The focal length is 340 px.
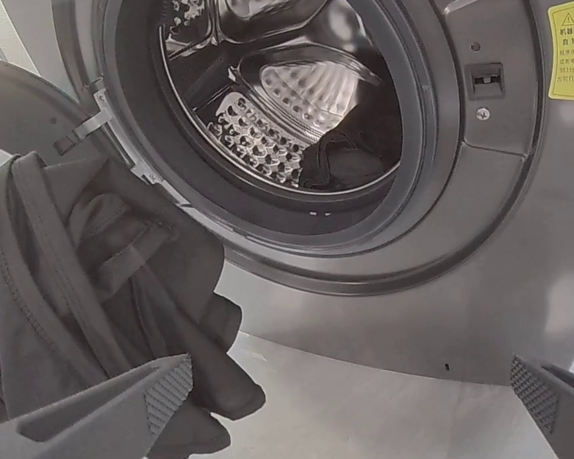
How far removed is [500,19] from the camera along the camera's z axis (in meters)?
0.134

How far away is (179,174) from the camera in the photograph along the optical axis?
0.393 m

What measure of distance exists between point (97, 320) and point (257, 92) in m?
0.518

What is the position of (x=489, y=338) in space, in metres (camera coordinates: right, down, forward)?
(0.220, 0.128, 0.337)

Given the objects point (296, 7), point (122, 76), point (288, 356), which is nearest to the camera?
point (122, 76)

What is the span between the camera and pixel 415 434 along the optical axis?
441 mm

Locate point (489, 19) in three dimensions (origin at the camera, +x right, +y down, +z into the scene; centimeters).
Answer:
(10.3, -10.8, 13.7)

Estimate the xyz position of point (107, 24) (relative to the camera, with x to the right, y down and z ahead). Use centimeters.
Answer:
(-16.7, -17.5, 26.1)

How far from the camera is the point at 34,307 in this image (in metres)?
0.179

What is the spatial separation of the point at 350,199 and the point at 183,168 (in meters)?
0.197

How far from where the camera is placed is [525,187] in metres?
0.192

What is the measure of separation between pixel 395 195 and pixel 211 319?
0.569ft

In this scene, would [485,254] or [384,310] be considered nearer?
[485,254]

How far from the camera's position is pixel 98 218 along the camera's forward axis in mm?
204

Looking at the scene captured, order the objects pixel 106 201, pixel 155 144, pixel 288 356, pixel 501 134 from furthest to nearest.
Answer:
pixel 288 356
pixel 155 144
pixel 106 201
pixel 501 134

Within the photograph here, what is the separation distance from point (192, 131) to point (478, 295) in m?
0.370

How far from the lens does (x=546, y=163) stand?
0.564 feet

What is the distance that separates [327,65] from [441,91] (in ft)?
1.199

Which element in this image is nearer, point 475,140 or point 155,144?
point 475,140

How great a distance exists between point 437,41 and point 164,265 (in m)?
0.228

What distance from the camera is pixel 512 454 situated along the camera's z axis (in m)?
0.358

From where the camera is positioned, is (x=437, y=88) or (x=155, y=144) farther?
(x=155, y=144)

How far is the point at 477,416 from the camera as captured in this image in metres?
0.417
